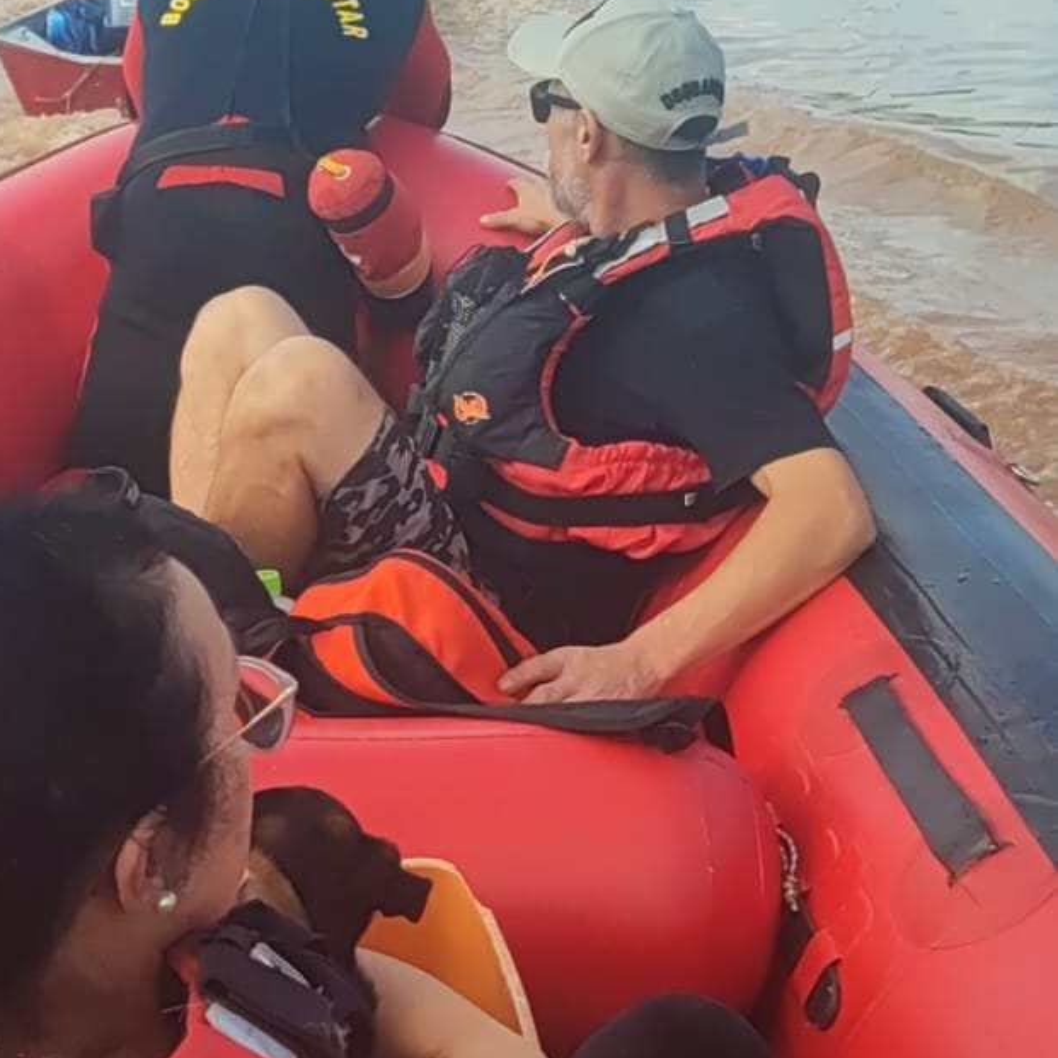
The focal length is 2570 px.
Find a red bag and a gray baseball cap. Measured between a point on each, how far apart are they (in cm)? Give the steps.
Red bag: at (435, 655), depth: about 239.2 cm
Gray baseball cap: at (631, 69), depth: about 246.3 cm
Difference in the image plane: about 58.9 cm
Depth difference = 246.3 - 239.2 = 7.1 cm
Straight-line distance = sqrt(difference in the image plane^2 + depth difference^2) = sqrt(58.9^2 + 7.1^2) = 59.3 cm
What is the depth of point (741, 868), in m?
2.064
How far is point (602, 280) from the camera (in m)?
2.465
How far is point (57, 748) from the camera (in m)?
1.356
